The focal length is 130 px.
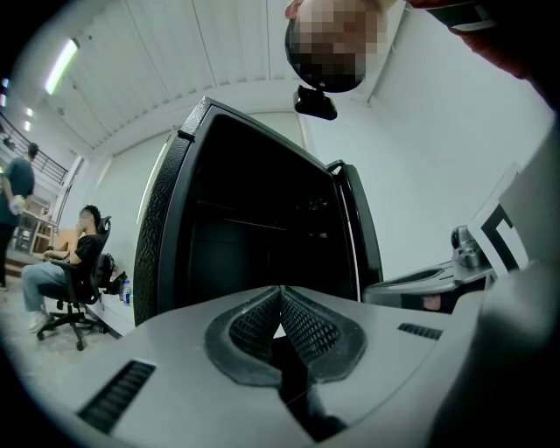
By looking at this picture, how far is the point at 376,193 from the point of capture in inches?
40.30

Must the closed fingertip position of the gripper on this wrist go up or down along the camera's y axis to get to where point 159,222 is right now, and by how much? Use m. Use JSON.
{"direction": "up", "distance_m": 0.053}

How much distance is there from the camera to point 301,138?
1.457 meters

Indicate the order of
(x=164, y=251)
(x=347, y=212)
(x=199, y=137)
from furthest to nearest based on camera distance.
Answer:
(x=347, y=212), (x=199, y=137), (x=164, y=251)

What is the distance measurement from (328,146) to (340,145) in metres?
0.147

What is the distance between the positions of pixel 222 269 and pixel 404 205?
153.9cm

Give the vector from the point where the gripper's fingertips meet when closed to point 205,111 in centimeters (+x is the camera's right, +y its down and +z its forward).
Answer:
(-13.2, -23.3, 4.7)

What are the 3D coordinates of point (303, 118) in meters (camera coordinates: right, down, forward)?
(0.273, -1.337, 1.420)

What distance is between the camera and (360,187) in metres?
0.340

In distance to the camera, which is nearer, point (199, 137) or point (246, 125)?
point (199, 137)

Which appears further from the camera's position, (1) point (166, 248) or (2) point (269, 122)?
(2) point (269, 122)

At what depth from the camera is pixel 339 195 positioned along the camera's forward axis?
355 mm

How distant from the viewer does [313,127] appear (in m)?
1.254

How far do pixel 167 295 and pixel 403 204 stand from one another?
1587mm

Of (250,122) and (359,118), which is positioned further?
(359,118)

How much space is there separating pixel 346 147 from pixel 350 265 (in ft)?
4.403

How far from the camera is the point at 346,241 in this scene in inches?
12.11

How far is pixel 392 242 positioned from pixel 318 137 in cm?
120.8

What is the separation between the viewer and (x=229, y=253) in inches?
17.77

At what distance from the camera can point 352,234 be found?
0.312 m

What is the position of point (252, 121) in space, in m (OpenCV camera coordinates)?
(-0.060, -0.207, 0.226)

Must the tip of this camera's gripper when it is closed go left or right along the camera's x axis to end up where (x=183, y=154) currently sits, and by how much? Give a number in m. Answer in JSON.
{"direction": "left", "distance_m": 0.124}

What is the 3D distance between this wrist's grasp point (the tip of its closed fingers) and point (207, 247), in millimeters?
400

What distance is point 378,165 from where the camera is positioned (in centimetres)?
112.1

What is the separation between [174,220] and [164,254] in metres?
0.033

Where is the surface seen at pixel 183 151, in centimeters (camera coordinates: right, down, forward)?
(-11.7, -8.4, 12.4)

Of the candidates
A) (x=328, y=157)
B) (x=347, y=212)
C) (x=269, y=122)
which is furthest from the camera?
(x=269, y=122)
